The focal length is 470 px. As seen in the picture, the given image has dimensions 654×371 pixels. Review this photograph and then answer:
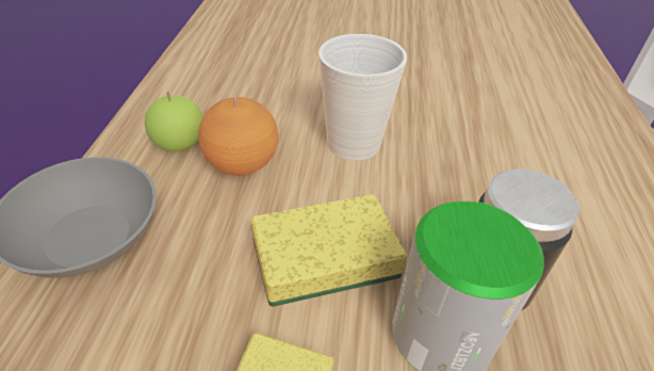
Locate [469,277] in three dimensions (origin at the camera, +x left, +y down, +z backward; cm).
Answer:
(-7.8, 5.1, -26.0)

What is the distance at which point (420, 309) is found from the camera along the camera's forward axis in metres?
0.29

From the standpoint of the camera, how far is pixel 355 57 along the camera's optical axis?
488mm

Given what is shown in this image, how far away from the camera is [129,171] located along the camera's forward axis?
1.398 feet

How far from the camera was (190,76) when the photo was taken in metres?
0.61

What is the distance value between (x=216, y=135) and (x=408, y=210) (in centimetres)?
19.3

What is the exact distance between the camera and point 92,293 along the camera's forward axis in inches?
14.43

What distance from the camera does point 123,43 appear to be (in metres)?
2.52

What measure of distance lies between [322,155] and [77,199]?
0.24m

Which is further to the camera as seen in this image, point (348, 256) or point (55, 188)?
point (55, 188)

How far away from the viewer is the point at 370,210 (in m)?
0.41

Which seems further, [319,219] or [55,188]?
[55,188]

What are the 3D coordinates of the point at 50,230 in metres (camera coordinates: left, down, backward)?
(0.246, 0.040, -0.406)

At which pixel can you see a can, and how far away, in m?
[463,288], 0.258 m

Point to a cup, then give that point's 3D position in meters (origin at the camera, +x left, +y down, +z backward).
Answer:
[359,95], at (-0.030, -0.083, -0.433)

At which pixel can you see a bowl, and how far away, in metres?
(71, 218), 0.418 metres

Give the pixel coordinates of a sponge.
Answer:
[326,249]

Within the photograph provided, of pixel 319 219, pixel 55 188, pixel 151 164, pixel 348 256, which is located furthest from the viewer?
pixel 151 164

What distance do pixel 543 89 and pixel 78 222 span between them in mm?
568

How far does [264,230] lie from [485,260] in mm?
181

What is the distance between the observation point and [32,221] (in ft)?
1.31
